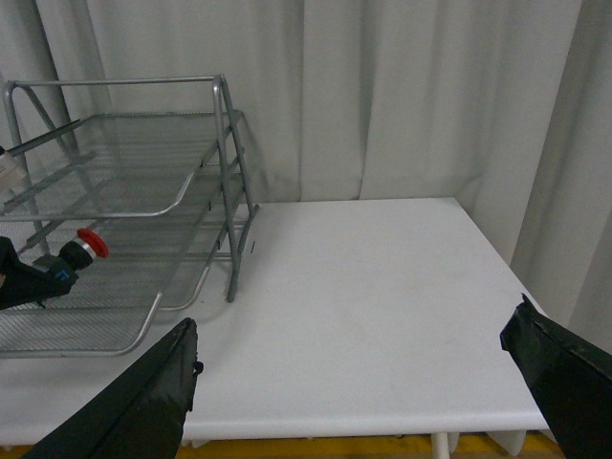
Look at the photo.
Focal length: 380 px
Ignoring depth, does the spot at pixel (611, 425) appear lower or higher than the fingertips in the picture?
Lower

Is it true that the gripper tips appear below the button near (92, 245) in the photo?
Yes

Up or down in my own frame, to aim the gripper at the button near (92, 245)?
Down

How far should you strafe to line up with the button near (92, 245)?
Left: 21.8cm

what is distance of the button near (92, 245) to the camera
36.9cm

